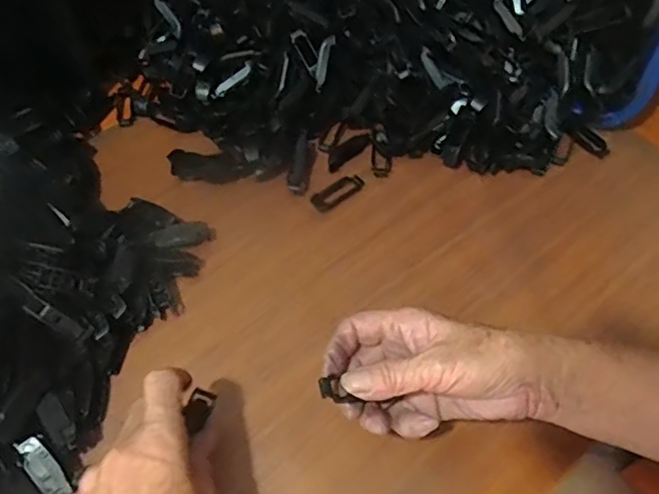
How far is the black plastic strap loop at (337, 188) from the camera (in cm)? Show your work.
Edge pixels: (313, 206), (361, 178)
Actual span ≈ 5.1 cm
Span in pixels = √((361 − 313)² + (206 − 178)²) = 56 px
Focal length ≈ 580 px
Distance from the camera = focal length × actual span ÷ span in pixels = 580 × 5.1 ÷ 56 = 52.8 cm
